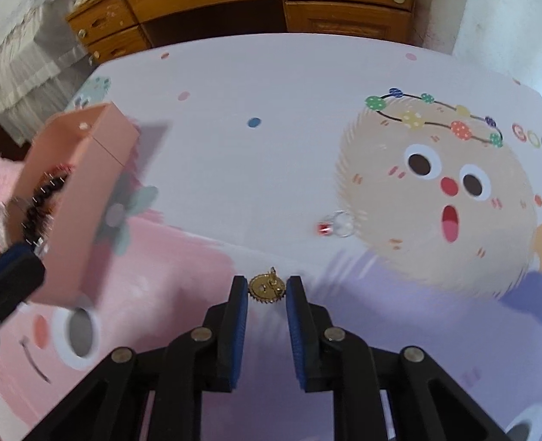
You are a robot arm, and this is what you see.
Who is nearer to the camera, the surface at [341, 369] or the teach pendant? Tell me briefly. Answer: I'd need a view that shows the teach pendant, and this one doesn't.
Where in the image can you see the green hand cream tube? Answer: I don't see a green hand cream tube.
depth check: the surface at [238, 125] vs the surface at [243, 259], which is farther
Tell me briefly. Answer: The surface at [238, 125] is farther.
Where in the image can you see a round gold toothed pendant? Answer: [266, 290]
